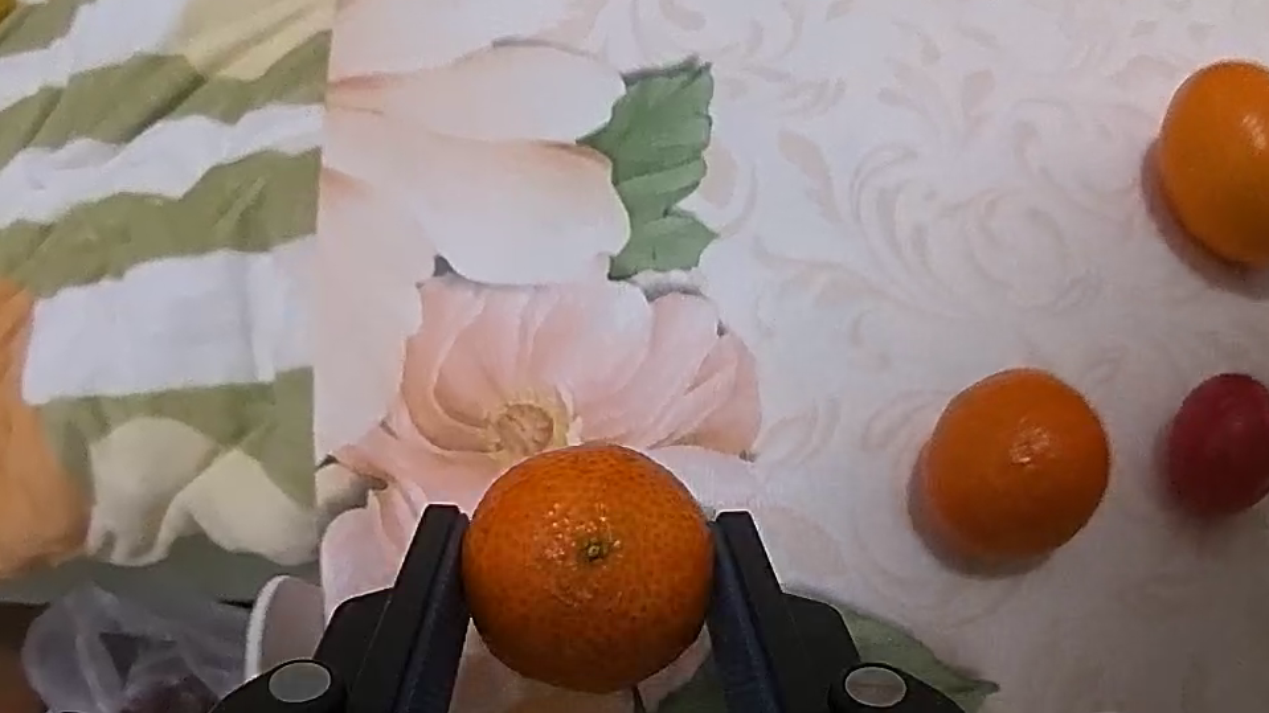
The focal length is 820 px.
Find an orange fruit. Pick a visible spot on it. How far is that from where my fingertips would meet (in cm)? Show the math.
Where the fingertips would meet: pixel (589, 537), depth ≈ 13.1 cm
Orange fruit: pixel (584, 550), depth ≈ 9.7 cm
Ahead = object depth - fingertip depth = 9.7 - 13.1 = -3.4 cm
Right of the fingertips ≈ -0.1 cm
Down from the fingertips ≈ -0.7 cm
Total distance = √(ahead² + right² + down²) = √((-3.4)² + (-0.1)² + (-0.7)²) = 3.5 cm
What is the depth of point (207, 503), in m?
0.391
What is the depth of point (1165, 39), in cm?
21.8
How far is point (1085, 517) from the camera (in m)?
0.129
